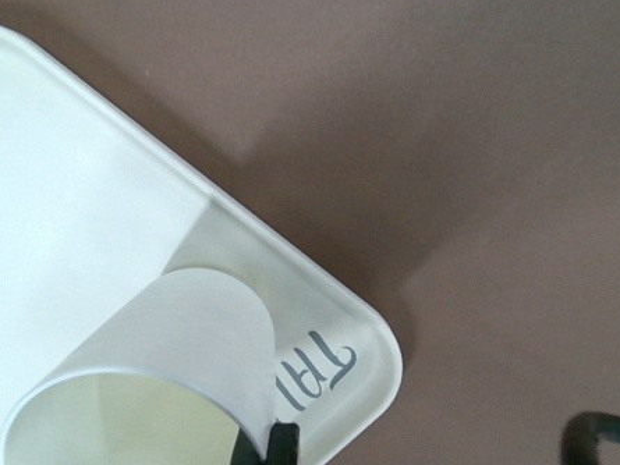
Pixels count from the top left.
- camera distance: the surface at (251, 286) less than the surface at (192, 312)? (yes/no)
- No
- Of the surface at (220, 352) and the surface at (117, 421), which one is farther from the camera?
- The surface at (117, 421)
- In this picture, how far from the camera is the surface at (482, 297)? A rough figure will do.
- 0.21 metres
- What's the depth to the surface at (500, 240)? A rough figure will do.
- 0.20 metres
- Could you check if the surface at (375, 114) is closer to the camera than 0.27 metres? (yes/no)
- Yes
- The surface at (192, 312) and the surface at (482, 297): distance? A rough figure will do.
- 0.11 metres
